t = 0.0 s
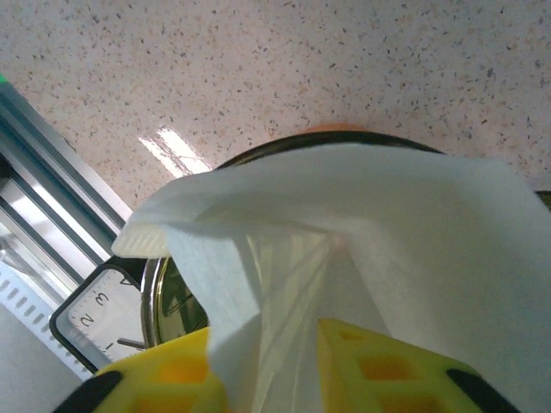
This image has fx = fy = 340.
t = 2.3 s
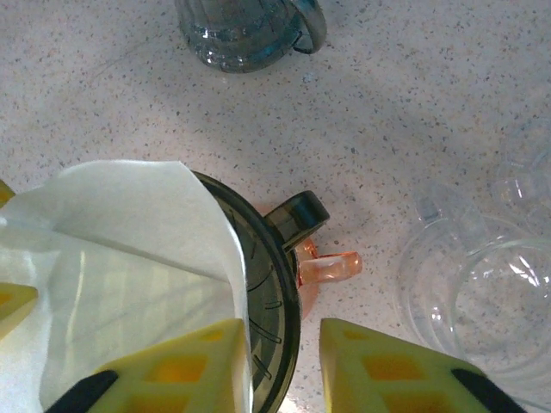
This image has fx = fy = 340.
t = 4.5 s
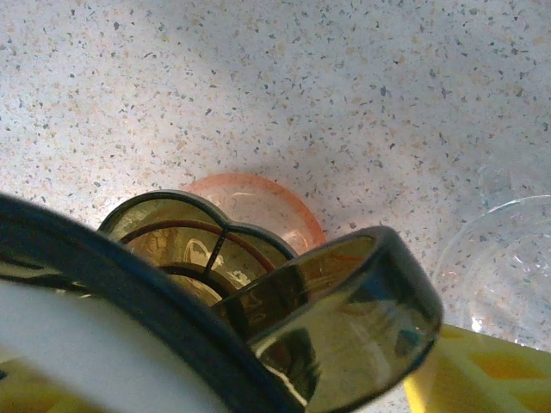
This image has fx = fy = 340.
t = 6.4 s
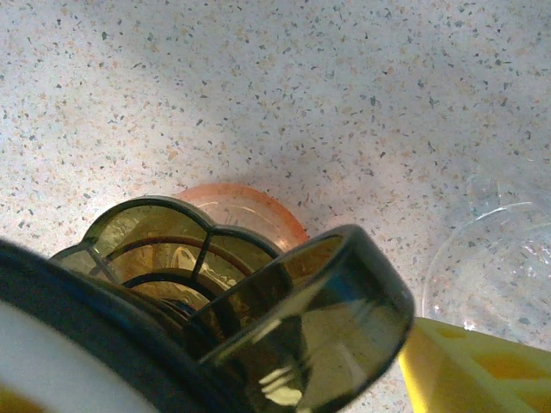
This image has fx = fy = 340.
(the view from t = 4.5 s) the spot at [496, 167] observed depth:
7 inches
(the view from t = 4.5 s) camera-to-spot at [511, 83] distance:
7 inches
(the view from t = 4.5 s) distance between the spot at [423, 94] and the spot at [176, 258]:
6 inches
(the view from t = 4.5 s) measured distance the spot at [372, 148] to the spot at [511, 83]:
3 inches
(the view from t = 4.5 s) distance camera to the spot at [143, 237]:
4 inches
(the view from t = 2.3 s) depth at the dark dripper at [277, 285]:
4 inches
